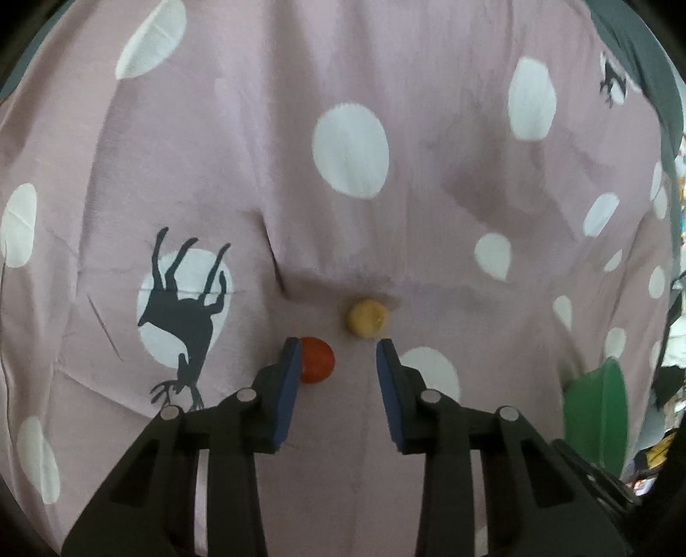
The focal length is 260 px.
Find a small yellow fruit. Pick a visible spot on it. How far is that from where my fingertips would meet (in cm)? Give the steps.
Where the fingertips would meet: at (342, 349), depth ≈ 13.1 cm
Small yellow fruit: at (368, 318), depth ≈ 16.6 cm
Forward = object depth - fingertip depth = 16.6 - 13.1 = 3.5 cm
Right of the fingertips ≈ 1.6 cm
Down from the fingertips ≈ -1.1 cm
Distance = sqrt(forward^2 + right^2 + down^2) = sqrt(3.5^2 + 1.6^2 + (-1.1)^2) = 4.0 cm
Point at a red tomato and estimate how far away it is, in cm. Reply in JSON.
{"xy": [317, 354], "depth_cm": 14.4}
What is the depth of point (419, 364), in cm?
18.5
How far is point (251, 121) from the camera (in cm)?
11.7
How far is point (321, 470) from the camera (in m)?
0.127
